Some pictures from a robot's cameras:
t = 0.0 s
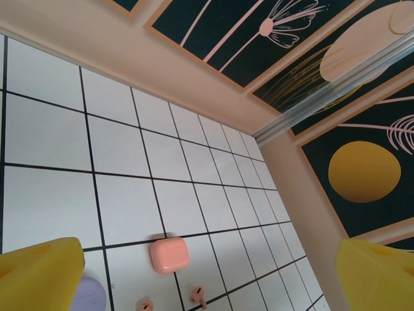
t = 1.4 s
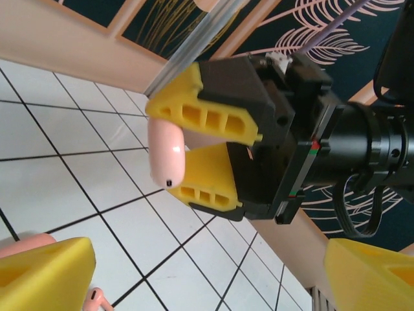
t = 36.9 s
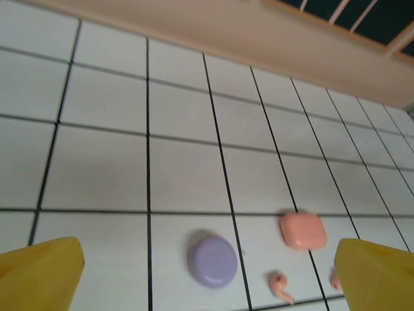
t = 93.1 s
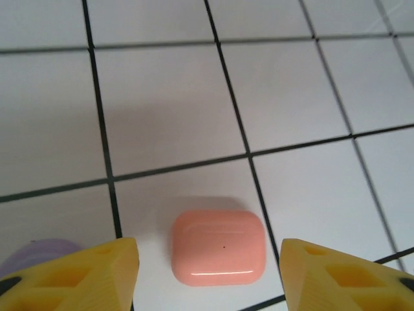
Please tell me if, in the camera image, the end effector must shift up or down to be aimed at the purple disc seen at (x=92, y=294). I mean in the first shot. down
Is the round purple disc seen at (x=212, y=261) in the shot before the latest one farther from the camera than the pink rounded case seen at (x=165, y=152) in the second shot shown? yes
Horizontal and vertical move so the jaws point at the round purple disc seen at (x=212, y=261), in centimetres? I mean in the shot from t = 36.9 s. right by 0.4 cm, then down by 12.5 cm
